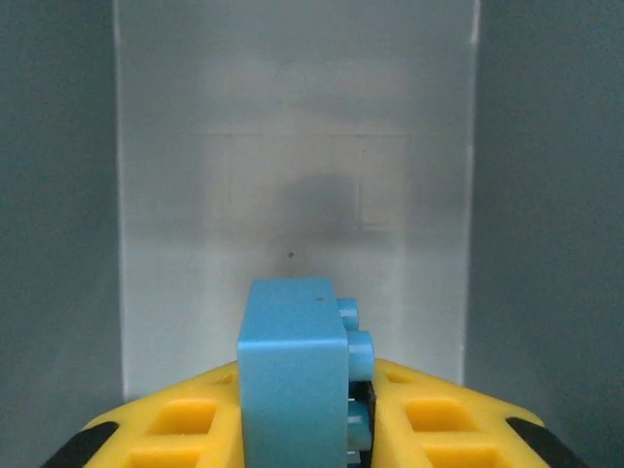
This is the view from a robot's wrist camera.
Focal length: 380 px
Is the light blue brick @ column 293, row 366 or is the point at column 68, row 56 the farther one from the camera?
point at column 68, row 56
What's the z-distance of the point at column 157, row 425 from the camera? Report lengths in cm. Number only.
6.4
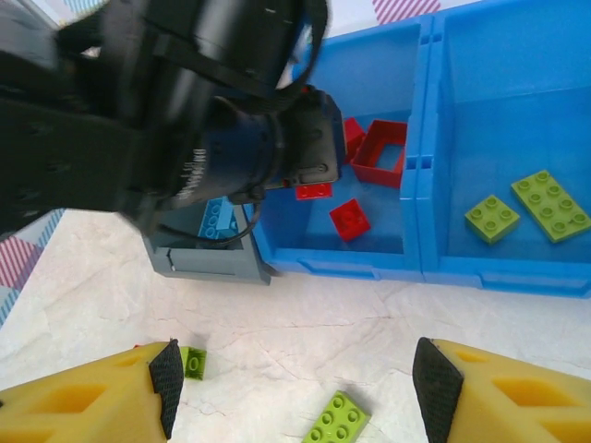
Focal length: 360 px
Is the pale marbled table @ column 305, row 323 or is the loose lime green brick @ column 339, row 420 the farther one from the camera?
pale marbled table
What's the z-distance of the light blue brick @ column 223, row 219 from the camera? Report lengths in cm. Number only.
43.8
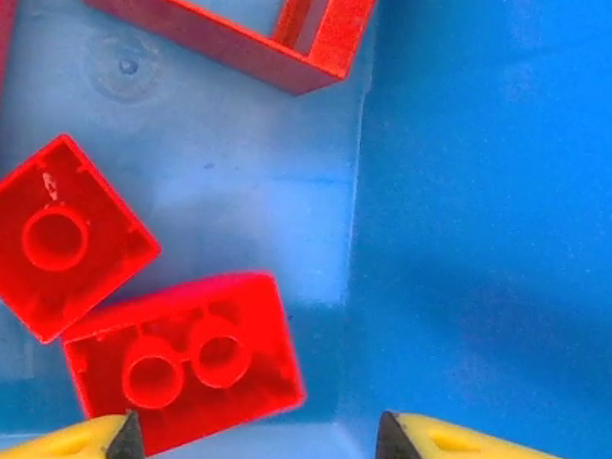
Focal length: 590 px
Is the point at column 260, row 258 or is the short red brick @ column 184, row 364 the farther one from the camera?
point at column 260, row 258
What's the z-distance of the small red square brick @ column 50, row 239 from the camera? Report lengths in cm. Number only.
11.6
